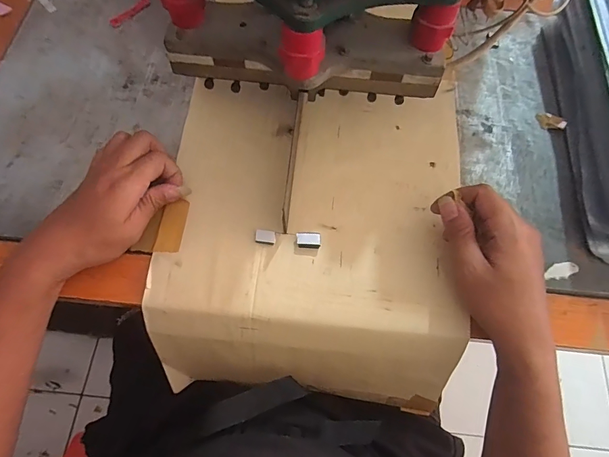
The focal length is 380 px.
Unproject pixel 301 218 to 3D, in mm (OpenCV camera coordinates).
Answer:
(-3, -10, 388)

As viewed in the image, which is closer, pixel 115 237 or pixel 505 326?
pixel 505 326

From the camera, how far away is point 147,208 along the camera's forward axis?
1.194 ft

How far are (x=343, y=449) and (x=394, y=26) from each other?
1.361 feet

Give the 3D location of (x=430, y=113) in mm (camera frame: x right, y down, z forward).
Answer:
(148, -134, 446)

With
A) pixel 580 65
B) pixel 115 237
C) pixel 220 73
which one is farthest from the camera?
pixel 580 65

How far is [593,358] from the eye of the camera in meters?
1.110

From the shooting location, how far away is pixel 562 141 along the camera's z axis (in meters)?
0.437

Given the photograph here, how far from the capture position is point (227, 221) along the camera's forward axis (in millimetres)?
381

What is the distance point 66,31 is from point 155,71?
0.140m

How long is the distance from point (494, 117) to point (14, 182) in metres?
0.537

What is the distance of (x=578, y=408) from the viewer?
1.097 m

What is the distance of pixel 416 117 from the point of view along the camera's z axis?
44.3 cm

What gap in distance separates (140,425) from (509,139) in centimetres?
54.5

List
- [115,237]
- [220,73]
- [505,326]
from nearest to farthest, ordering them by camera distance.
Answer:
[505,326]
[115,237]
[220,73]

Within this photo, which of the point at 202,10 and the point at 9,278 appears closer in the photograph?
the point at 9,278

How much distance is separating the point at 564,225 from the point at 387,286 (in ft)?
0.658

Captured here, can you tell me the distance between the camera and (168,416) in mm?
423

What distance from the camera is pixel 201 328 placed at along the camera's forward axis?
363 millimetres

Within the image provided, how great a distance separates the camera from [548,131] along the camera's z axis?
0.445 metres

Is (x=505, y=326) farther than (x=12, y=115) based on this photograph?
No

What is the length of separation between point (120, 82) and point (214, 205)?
21.4cm

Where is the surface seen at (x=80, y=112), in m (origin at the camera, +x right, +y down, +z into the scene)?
(-0.258, -0.133, 0.443)
